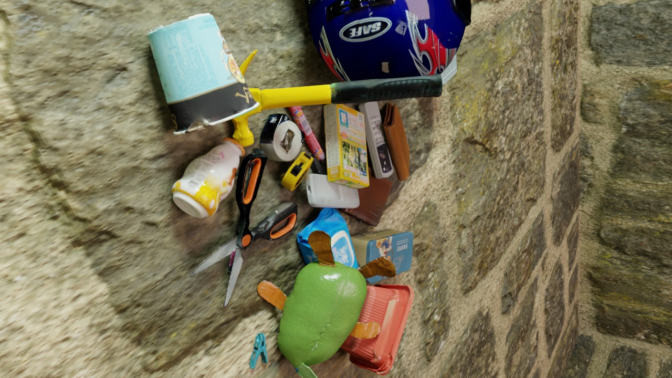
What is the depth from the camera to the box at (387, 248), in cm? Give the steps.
Edges: (352, 243), (413, 243)
Physical span parallel to the image plane: about 12.6 cm
Span in pixels = 413 - 352 = 61 px
Focal length: about 480 px
Distance from the camera = focal length * physical span / span in pixels = 480 * 12.6 / 61 = 99.1 cm
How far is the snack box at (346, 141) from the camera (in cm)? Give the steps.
Edges: (343, 104), (348, 186)
Physical span parallel to the image plane: about 14.4 cm
Span in pixels = sqrt((348 - 343)^2 + (186 - 104)^2) = 82 px
Distance from the camera = focal length * physical span / span in pixels = 480 * 14.4 / 82 = 84.3 cm
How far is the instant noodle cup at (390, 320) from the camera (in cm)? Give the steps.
Edges: (395, 285), (362, 368)
Physical span parallel to the image plane: about 16.7 cm
Span in pixels = sqrt((395 - 362)^2 + (368 - 285)^2) = 89 px
Distance from the camera = focal length * physical span / span in pixels = 480 * 16.7 / 89 = 90.1 cm
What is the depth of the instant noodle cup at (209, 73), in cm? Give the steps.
Edges: (183, 19), (217, 123)
Physical span parallel to the image plane: about 13.1 cm
Span in pixels = sqrt((217 - 183)^2 + (123 - 19)^2) = 109 px
Distance from the camera = focal length * physical span / span in pixels = 480 * 13.1 / 109 = 57.7 cm
